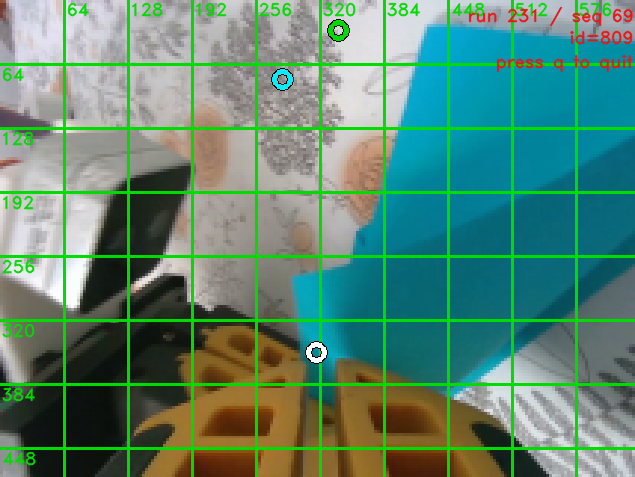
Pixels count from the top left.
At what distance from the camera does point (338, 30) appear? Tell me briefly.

Around 12.3 cm.

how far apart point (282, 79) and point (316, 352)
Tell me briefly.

Close to 9.8 cm.

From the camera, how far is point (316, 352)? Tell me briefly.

Maybe 11.7 cm.

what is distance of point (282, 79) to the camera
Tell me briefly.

Around 14.5 cm.

